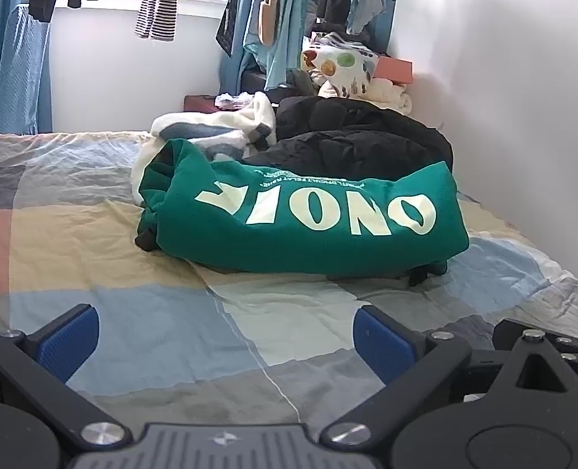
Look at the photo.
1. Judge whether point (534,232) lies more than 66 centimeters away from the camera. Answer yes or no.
Yes
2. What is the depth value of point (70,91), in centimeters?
Around 200.6 centimeters.
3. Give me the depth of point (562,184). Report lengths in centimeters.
147.0 centimeters, roughly.
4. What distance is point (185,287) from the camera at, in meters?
It's roughly 0.506 meters from the lens.
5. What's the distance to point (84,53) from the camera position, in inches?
Point (84,53) sits about 76.5 inches away.
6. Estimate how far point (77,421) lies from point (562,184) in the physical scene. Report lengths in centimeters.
My estimate is 186.3 centimeters.
